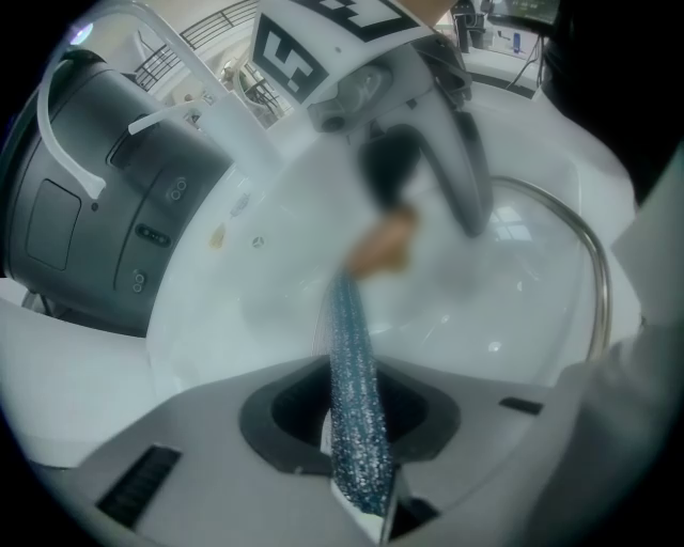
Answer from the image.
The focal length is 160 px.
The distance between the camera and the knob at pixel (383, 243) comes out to 11 centimeters.
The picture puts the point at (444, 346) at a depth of 19 centimeters.
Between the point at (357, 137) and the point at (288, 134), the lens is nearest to the point at (357, 137).
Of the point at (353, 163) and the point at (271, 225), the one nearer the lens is the point at (353, 163).
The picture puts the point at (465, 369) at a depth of 17 centimeters.
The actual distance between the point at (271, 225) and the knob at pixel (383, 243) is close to 17 centimeters.
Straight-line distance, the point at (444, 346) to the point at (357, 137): 27 centimeters.
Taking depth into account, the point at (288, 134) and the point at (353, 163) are 16 centimeters apart.
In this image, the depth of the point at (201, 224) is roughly 20 centimeters.
